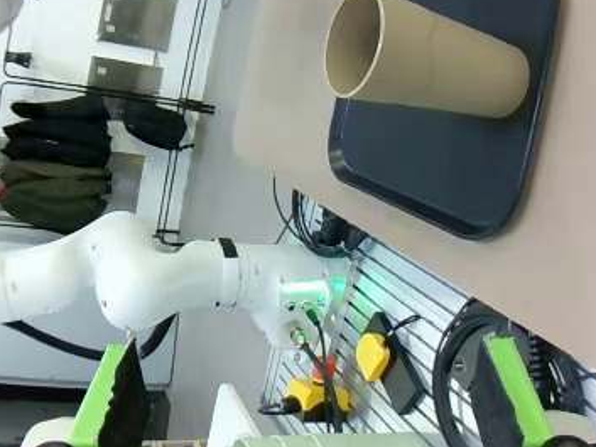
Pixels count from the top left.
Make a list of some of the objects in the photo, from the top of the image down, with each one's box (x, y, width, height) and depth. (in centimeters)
- dark jacket: [10, 93, 100, 28]; 381.2 cm
- dark jacket: [3, 118, 108, 32]; 379.3 cm
- dark jacket: [2, 137, 108, 30]; 372.3 cm
- yellow plug: [356, 332, 36, 51]; 84.8 cm

